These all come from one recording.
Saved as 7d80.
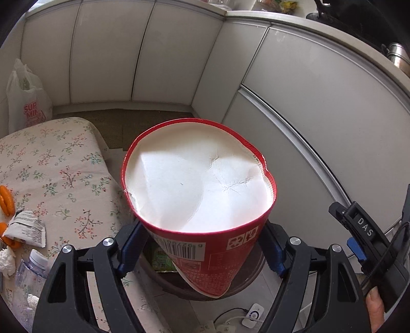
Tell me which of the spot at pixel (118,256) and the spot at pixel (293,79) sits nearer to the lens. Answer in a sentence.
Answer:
Of the spot at pixel (118,256) and the spot at pixel (293,79), the camera is closer to the spot at pixel (118,256).
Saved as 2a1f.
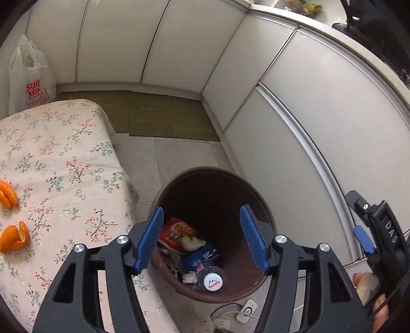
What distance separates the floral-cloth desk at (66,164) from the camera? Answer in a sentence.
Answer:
The camera depth at the floral-cloth desk at (66,164) is 8.6 in.
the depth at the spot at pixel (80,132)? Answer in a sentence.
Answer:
The spot at pixel (80,132) lies at roughly 10.5 in from the camera.
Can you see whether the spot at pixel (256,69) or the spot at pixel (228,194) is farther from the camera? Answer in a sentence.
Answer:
From the camera's viewpoint, the farther of the spot at pixel (256,69) and the spot at pixel (228,194) is the spot at pixel (256,69).
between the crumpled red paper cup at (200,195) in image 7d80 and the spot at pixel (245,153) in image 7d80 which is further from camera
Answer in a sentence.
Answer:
Between the spot at pixel (245,153) in image 7d80 and the crumpled red paper cup at (200,195) in image 7d80, the one that lies farther from the camera is the spot at pixel (245,153) in image 7d80.
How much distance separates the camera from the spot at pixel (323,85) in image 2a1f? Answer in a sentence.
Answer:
The range from the camera to the spot at pixel (323,85) in image 2a1f is 12.5 in.
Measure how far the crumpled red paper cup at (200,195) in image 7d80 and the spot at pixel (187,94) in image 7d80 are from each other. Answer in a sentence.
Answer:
The direct distance between the crumpled red paper cup at (200,195) in image 7d80 and the spot at pixel (187,94) in image 7d80 works out to 39.8 in.
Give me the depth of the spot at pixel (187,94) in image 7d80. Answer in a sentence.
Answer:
The range from the camera to the spot at pixel (187,94) in image 7d80 is 37.4 in.
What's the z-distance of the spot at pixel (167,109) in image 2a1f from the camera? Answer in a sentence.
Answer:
From the lens, the spot at pixel (167,109) in image 2a1f is about 33.7 in away.
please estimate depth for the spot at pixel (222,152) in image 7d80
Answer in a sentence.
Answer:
Seen from the camera, the spot at pixel (222,152) in image 7d80 lies at a depth of 4.1 in.
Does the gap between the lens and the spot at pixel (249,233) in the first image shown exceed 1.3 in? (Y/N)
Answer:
Y
